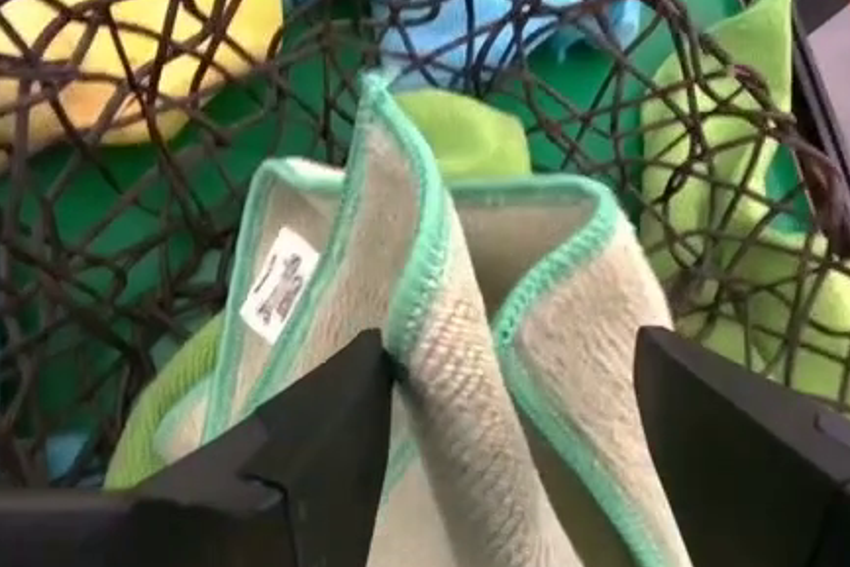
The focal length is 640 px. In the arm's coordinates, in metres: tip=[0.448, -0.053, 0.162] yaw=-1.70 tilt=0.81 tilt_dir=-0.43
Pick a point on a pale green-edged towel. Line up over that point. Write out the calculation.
Pale green-edged towel: at (472, 332)
Where the gripper would land: (510, 369)
Offset right in the image: about -0.010 m
Offset up in the image: about 0.004 m
Image right, in the arm's axes = (cos(yaw), sin(yaw)) = (cos(-1.70), sin(-1.70)) = (-0.129, -0.992)
Image up, in the arm's axes = (-sin(yaw), cos(yaw)) = (0.992, -0.129)
Move = offset right * image right + offset up * image up = -0.010 * (-0.129, -0.992) + 0.004 * (0.992, -0.129) = (0.005, 0.009) m
Goal = tip + move = (0.448, -0.053) + (0.005, 0.009) = (0.453, -0.044) m
Length of the move = sqrt(0.005^2 + 0.009^2) = 0.010 m
Lined up already (within 0.02 m)? 0.010 < 0.02, so yes
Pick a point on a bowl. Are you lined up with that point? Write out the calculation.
Bowl: at (57, 67)
Where the gripper would land: (510, 369)
Offset right in the image: about -0.106 m
Offset up in the image: about 0.095 m
Image right, in the arm's axes = (cos(yaw), sin(yaw)) = (cos(-1.70), sin(-1.70)) = (-0.129, -0.992)
Image up, in the arm's axes = (-sin(yaw), cos(yaw)) = (0.992, -0.129)
Move = offset right * image right + offset up * image up = -0.106 * (-0.129, -0.992) + 0.095 * (0.992, -0.129) = (0.108, 0.093) m
Goal = tip + move = (0.448, -0.053) + (0.108, 0.093) = (0.556, 0.040) m
Length of the move = sqrt(0.108^2 + 0.093^2) = 0.143 m
Lined up (within 0.02 m)? 0.143 >= 0.02, so no
